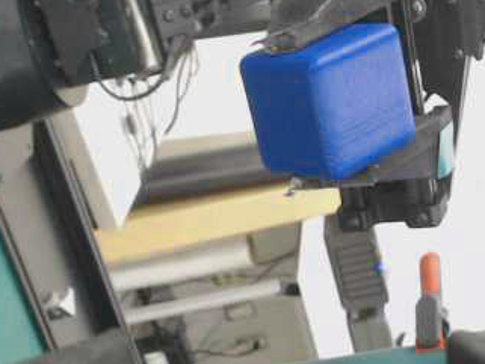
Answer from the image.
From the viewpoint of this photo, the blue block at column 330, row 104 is 30.1cm away.
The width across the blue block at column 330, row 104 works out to 5.1cm.
